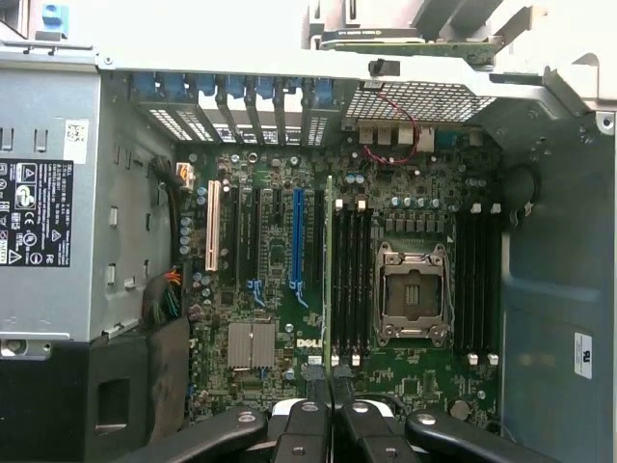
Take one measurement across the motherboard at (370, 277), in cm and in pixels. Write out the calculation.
True span ≈ 30.7 cm
Edge pixels: (184, 277), (495, 277)
Apparent span = 495 - 184 = 311 px
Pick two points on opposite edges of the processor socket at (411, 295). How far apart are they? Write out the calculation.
True span ≈ 8.4 cm
Edge pixels: (411, 337), (412, 252)
Apparent span = sqrt((412 - 411)^2 + (337 - 252)^2) = 85 px
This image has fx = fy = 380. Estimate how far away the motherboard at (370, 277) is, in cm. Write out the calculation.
Depth = focal length * true span / apparent span = 380 * 30.7 / 311 = 37.5 cm
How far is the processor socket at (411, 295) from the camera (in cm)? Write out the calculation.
Depth = focal length * true span / apparent span = 380 * 8.4 / 85 = 37.6 cm
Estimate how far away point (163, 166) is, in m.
0.312
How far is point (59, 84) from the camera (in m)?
0.227
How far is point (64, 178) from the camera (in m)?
0.226
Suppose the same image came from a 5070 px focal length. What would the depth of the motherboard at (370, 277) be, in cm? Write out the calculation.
Depth = focal length * true span / apparent span = 5070 * 30.7 / 311 = 500.5 cm
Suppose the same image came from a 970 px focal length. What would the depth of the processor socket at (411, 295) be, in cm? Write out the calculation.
Depth = focal length * true span / apparent span = 970 * 8.4 / 85 = 95.9 cm
